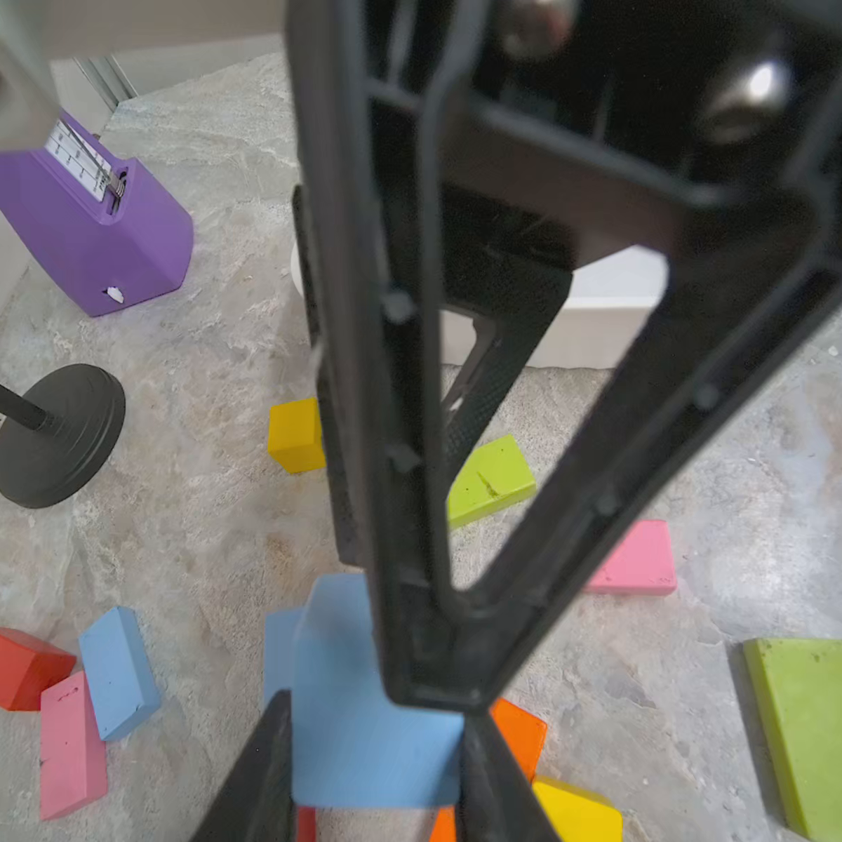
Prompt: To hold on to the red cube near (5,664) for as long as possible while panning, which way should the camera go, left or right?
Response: Left

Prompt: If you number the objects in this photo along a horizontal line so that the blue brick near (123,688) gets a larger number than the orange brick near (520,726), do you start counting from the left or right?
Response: Right

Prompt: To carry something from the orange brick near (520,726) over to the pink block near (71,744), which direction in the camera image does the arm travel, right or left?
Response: Left

